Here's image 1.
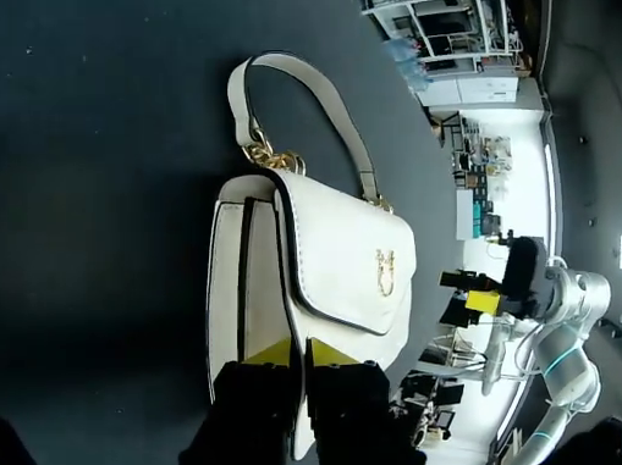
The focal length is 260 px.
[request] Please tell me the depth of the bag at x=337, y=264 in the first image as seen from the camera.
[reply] 12.4 centimeters, roughly.
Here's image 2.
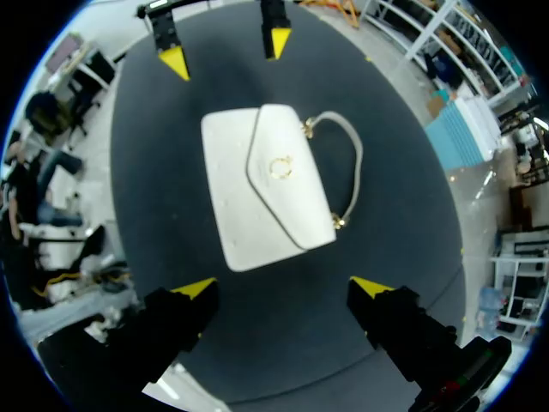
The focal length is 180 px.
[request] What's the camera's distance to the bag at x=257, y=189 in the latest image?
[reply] It's 19.3 centimeters away.
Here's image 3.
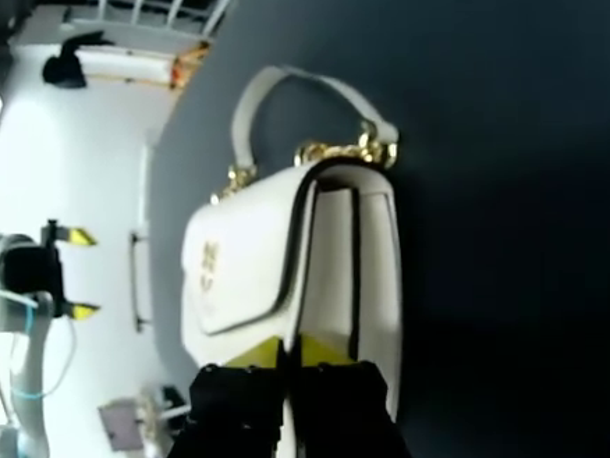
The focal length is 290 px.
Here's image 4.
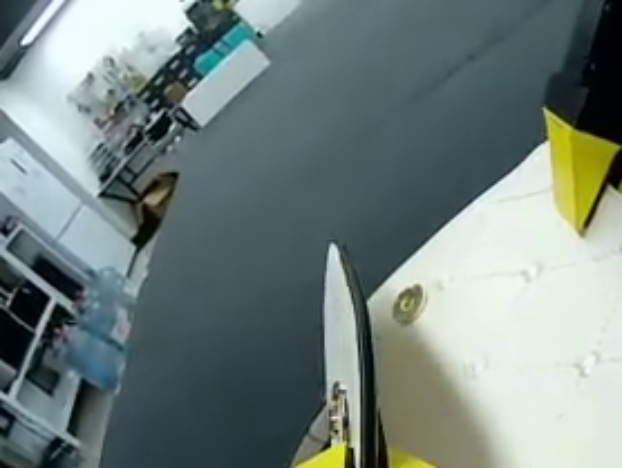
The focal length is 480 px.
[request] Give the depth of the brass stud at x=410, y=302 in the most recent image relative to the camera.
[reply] It's roughly 19.6 centimeters from the lens.
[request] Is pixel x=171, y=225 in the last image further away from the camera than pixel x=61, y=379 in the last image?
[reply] Nope.
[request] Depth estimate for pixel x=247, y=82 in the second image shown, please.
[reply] The camera is 27.8 centimeters from pixel x=247, y=82 in the second image shown.
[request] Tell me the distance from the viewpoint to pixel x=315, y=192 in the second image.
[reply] The camera is 20.7 centimeters from pixel x=315, y=192 in the second image.
